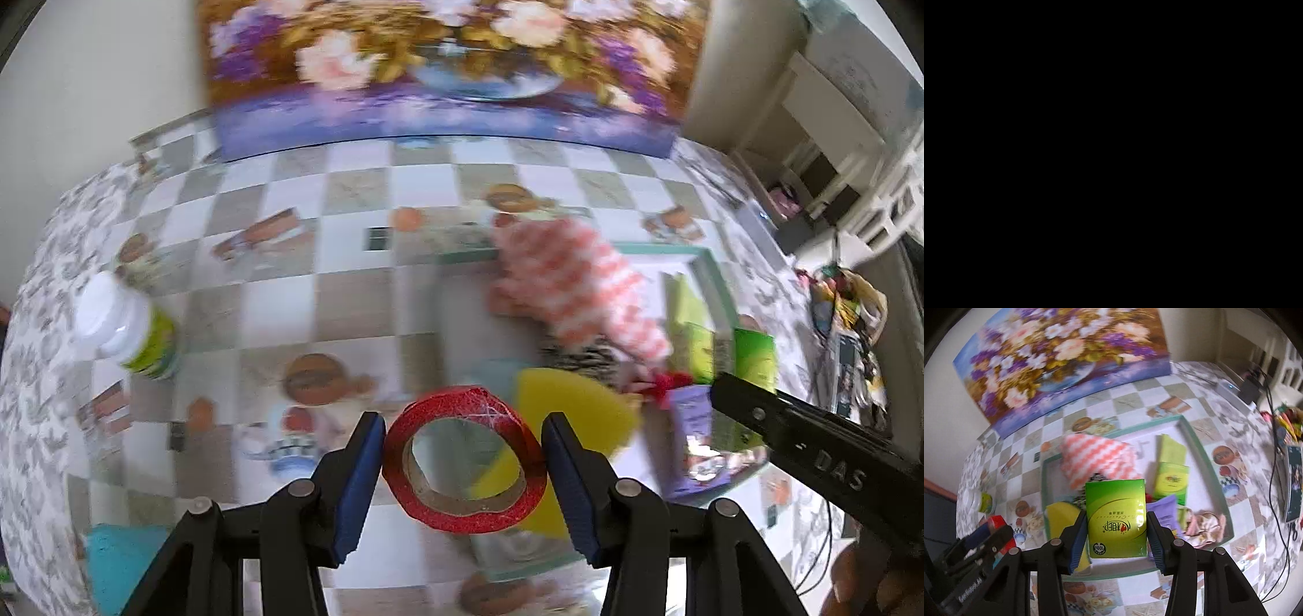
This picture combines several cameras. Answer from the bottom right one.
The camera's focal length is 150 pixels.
Q1. How far does the green tissue pack at (1116, 517) sit from the purple wipes pack at (1163, 510)? Roughly is fine. Write numbers in words.
A1. three inches

Q2. Please verify whether the lens is less than 9 inches from the green tissue pack at (1116, 517).
A2. yes

Q3. Estimate the distance that separates the pink-and-white zigzag cloth at (1094, 457) and the pinkish scrunchie at (1206, 522). Roughly is fine. Write numbers in words.
A3. eight inches

Q4. Hey, which is nearer the camera, the point at (1139, 493) or the yellow sponge at (1060, 515)?
A4. the point at (1139, 493)

Q5. Of the point at (1160, 462) and the point at (1093, 359), which one is farther from the camera?
A5. the point at (1093, 359)

Q6. If you measured straight from the point at (1139, 493) to the tray at (1197, 441) with a ruler, what would you get? Roughly is fine. Write numbers in words.
A6. seven inches

Q7. If I'm looking through this camera, how far away is the pinkish scrunchie at (1206, 522)? Roughly is fine. Write numbers in words.
A7. six inches

